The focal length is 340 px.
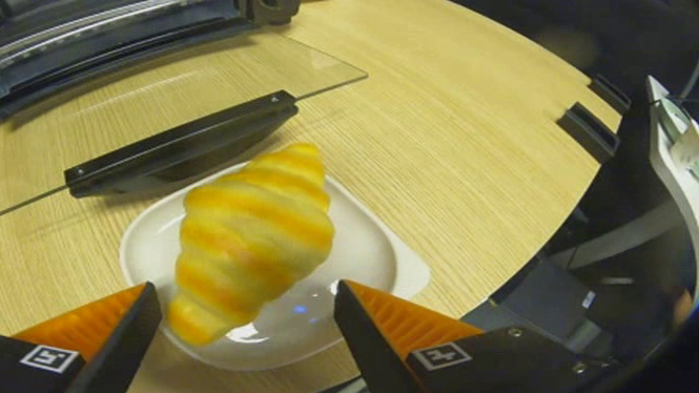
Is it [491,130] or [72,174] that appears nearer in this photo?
[72,174]

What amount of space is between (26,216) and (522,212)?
0.365 meters

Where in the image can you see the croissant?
[250, 239]

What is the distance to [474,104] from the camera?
296 millimetres

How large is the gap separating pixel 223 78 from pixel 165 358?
0.240m

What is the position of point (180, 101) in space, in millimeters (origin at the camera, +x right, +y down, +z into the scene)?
(-127, -85, 231)

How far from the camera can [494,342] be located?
0.305 feet

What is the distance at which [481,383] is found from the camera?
73 millimetres

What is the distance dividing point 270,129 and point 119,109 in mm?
130

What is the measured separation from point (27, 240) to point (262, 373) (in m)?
0.184

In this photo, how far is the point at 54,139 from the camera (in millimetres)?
195

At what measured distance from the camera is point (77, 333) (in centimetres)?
8.0

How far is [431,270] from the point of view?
208 mm

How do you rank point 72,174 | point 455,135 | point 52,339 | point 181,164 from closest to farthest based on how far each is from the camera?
point 52,339 < point 72,174 < point 181,164 < point 455,135

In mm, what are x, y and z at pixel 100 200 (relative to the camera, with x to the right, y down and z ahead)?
(-160, 5, 182)

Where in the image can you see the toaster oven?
(114, 8)

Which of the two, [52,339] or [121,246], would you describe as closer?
[52,339]

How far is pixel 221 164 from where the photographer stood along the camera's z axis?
21.6cm

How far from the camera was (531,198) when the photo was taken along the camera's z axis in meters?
0.253
